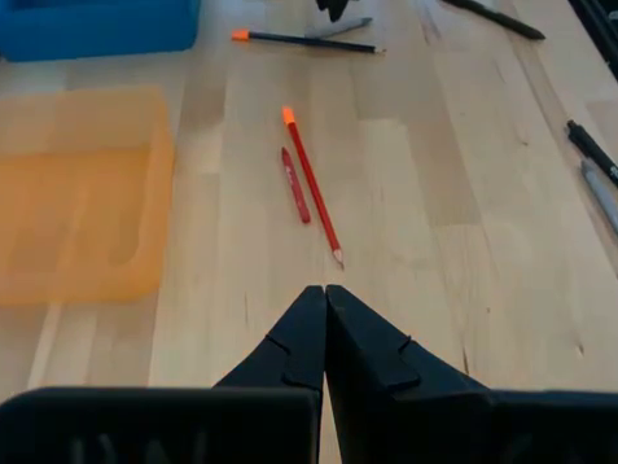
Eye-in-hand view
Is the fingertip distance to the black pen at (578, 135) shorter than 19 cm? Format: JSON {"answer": false}
